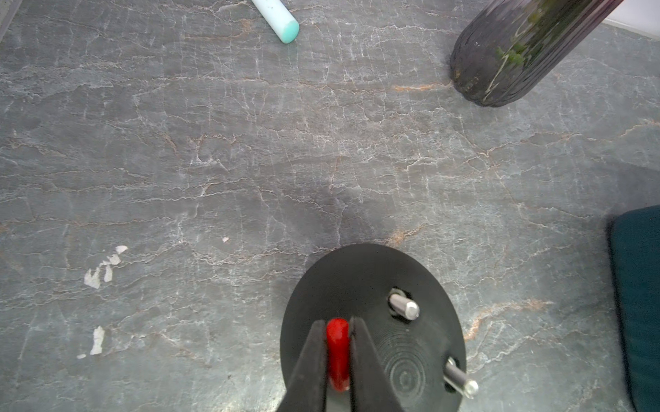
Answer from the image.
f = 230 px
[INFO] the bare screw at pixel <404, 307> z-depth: 112 mm
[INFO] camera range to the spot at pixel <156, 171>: 221 mm
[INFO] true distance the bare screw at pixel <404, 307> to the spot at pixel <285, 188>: 161 mm
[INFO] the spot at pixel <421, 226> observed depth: 248 mm
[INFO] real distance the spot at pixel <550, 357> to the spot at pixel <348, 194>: 262 mm
